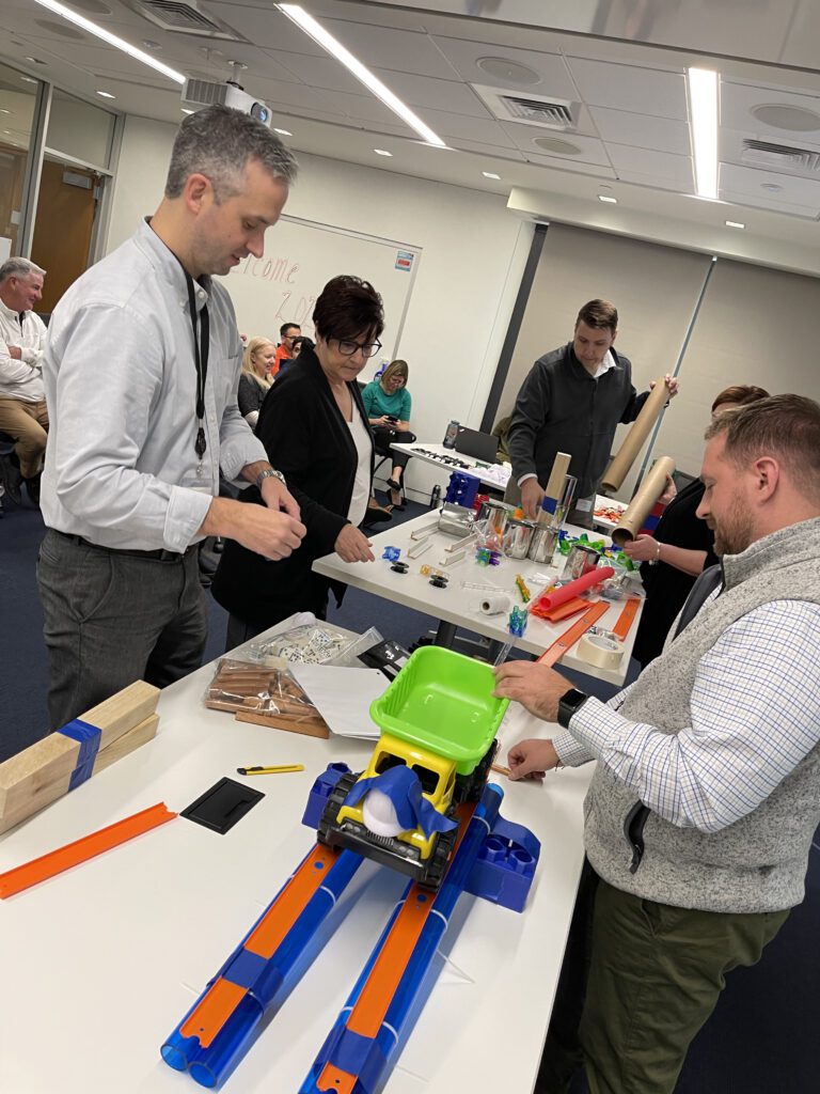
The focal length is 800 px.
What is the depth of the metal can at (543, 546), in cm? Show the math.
Edge pixels: (548, 525), (538, 563)
Actual span ≈ 15.4 cm
Span in the image = √((548 − 538)² + (563 − 525)²) = 39 px
Depth = focal length × actual span / span in the image = 800 × 15.4 / 39 = 315.9 cm
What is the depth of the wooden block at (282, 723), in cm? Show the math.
Edge pixels: (234, 715), (329, 732)
Actual span ≈ 19.0 cm
Span in the image = √((329 − 234)² + (732 − 715)²) = 97 px
Depth = focal length × actual span / span in the image = 800 × 19.0 / 97 = 156.7 cm
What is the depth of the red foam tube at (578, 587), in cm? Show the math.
Edge pixels: (532, 611), (613, 568)
Actual span ≈ 30.9 cm
Span in the image = √((613 − 532)² + (611 − 568)²) = 92 px
Depth = focal length × actual span / span in the image = 800 × 30.9 / 92 = 268.7 cm
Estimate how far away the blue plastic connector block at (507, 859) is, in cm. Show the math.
Edge pixels: (521, 825), (493, 904)
Actual span ≈ 12.9 cm
Span in the image = √((521 − 493)² + (904 − 825)²) = 84 px
Depth = focal length × actual span / span in the image = 800 × 12.9 / 84 = 122.9 cm
